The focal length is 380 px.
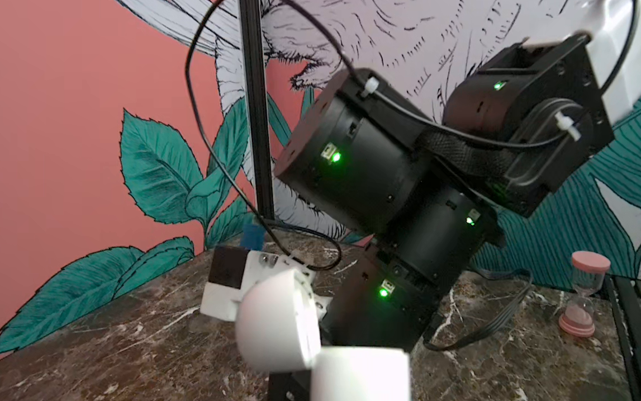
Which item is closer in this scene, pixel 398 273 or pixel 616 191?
pixel 398 273

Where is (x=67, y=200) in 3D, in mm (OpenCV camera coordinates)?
(-373, 2, 605)

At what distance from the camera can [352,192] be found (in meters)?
0.184

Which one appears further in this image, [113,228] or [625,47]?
[113,228]

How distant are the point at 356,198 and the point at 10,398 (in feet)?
1.613

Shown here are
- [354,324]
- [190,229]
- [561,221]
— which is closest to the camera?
[354,324]

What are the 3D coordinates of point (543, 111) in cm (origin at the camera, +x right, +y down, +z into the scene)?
(11.0, -4.1, 17.7)

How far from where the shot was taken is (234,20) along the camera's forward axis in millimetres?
833

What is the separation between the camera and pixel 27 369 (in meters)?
0.490

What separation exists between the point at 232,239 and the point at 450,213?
709 millimetres

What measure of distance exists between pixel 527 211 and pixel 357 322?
0.349 feet

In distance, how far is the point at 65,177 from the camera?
601 millimetres

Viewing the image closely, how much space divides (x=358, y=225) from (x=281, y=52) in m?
0.726

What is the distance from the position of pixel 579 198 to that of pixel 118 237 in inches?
31.03

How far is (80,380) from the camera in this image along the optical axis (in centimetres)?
46.7

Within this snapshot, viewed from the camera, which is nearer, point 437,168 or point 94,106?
point 437,168

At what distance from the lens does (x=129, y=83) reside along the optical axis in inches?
26.28

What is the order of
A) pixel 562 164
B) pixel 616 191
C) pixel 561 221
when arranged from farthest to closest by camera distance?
pixel 561 221 → pixel 616 191 → pixel 562 164

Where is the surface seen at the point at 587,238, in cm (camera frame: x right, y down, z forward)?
(46.5, 6.2, 61.0)

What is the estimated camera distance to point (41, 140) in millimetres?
570

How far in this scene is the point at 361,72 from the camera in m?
0.180

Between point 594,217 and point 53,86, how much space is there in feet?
2.809

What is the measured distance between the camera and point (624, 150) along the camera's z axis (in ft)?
1.818
